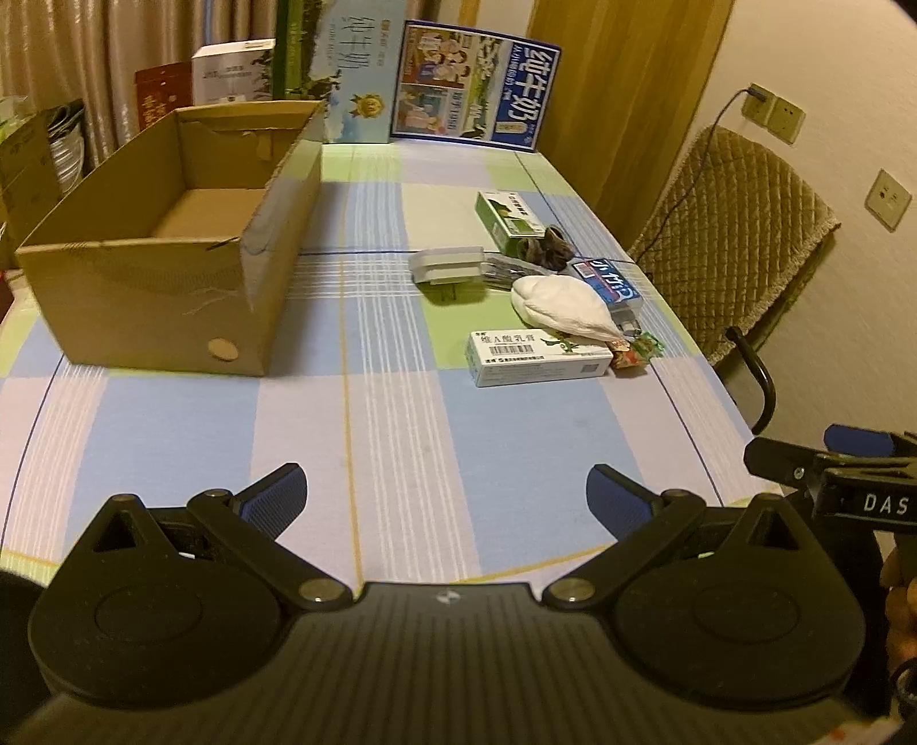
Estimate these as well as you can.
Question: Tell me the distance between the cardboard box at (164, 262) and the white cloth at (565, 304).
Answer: approximately 32.4 centimeters

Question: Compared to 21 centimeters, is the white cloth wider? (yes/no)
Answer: no

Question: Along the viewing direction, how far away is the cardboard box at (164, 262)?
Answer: approximately 22.7 centimeters

